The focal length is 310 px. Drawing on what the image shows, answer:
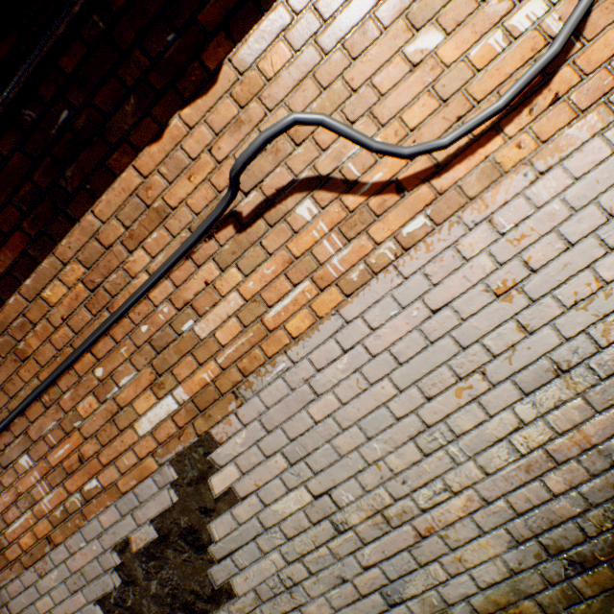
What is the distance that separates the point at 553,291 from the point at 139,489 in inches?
86.1

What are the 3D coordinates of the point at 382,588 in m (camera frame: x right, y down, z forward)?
(0.34, 1.26, 1.37)

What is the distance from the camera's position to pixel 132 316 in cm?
158

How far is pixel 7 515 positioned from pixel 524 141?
338 centimetres

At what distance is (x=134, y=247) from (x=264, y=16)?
1.14 metres

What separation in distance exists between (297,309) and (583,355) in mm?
1130

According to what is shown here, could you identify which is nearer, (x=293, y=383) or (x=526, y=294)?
(x=526, y=294)

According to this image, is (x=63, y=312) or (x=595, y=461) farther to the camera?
(x=63, y=312)

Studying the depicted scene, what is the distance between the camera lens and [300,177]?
1354mm

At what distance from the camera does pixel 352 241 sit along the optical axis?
52.6 inches

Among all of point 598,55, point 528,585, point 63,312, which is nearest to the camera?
point 598,55

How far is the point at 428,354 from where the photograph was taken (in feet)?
4.24

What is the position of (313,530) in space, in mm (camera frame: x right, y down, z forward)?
(29, 1048, 1442)

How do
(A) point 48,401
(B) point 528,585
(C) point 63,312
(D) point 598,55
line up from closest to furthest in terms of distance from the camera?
(D) point 598,55 → (B) point 528,585 → (C) point 63,312 → (A) point 48,401

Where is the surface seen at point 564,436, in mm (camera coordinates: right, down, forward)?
(993, 497, 1184)

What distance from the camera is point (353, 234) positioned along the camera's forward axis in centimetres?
133

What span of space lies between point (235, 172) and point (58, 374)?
4.83 ft

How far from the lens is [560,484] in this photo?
119cm

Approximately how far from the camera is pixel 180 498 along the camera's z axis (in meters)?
1.60

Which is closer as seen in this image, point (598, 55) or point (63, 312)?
point (598, 55)

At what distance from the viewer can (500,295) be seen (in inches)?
48.0

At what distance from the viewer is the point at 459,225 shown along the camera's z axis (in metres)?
1.24

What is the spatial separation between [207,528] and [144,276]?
1321mm
